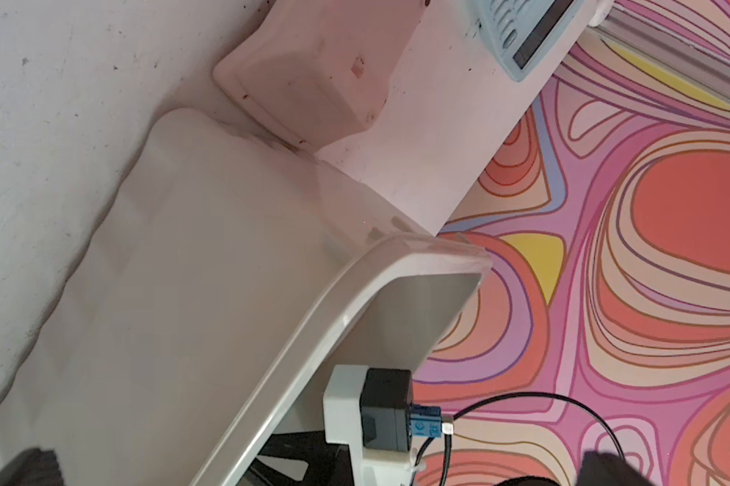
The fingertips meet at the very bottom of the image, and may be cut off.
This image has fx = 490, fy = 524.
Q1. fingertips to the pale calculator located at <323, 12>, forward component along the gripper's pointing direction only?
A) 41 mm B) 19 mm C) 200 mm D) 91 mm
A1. C) 200 mm

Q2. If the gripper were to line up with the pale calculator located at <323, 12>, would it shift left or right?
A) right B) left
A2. B) left

